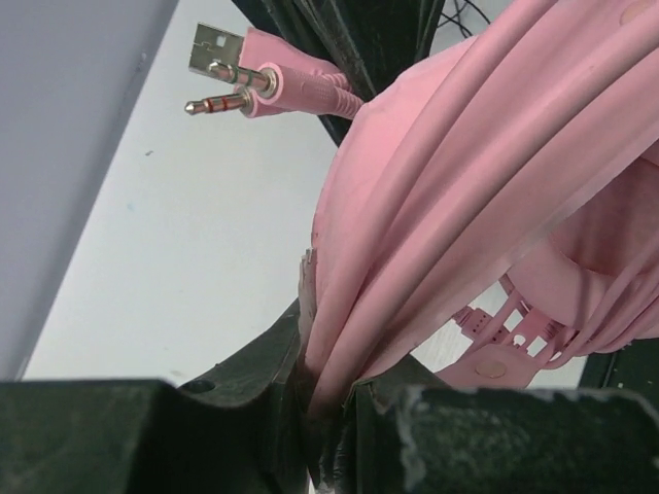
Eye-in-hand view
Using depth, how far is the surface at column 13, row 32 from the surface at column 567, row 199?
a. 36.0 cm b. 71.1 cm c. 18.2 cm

b

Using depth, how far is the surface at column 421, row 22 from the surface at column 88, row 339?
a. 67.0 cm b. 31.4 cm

a

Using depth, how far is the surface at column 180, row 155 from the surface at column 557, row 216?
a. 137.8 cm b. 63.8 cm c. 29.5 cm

b

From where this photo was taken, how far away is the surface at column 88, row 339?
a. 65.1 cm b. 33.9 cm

a

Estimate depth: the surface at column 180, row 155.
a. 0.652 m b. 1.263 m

a

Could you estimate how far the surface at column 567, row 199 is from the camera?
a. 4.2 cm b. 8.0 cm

b

